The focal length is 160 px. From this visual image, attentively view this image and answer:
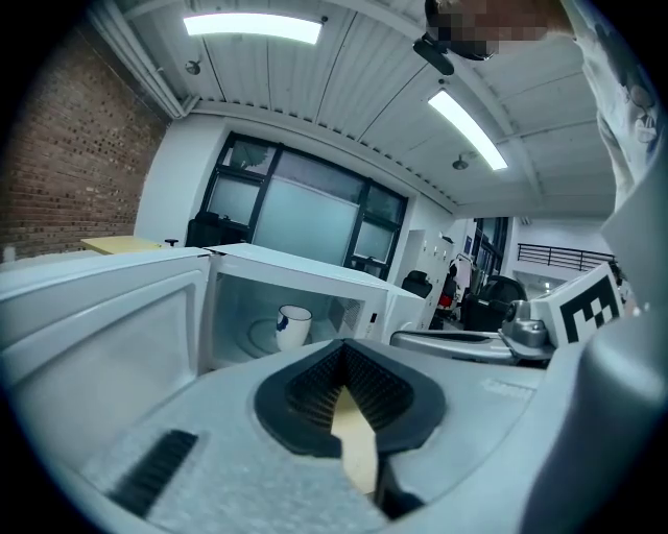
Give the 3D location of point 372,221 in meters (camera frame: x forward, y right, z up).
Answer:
(2.846, 0.656, 0.839)

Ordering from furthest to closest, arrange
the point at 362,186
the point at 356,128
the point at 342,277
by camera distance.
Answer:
the point at 362,186, the point at 356,128, the point at 342,277

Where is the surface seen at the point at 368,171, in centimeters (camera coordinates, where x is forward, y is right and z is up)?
(246.7, 55.5, 165.2)

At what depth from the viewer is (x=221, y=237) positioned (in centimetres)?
204.7

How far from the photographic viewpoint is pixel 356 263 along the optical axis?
9.373 ft

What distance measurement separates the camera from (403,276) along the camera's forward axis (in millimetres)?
2626

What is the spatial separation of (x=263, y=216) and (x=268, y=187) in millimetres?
479

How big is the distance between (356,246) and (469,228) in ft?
10.231

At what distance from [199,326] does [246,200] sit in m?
2.551

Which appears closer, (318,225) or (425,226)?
(318,225)

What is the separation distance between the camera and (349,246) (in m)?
2.757

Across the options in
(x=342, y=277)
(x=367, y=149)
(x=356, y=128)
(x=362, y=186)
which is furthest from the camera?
(x=362, y=186)

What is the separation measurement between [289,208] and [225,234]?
107.6cm

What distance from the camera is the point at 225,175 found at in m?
1.973

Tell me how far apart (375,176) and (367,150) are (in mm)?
496

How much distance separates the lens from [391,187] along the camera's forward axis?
2.755 m

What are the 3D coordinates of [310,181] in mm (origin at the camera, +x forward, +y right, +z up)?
(2413, -440, 1406)

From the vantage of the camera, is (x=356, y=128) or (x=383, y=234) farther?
(x=383, y=234)

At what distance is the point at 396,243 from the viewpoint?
3018 millimetres

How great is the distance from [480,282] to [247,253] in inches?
171.34

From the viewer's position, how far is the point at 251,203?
217.7 centimetres

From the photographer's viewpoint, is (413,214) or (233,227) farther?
(413,214)

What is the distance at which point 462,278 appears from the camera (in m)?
2.907
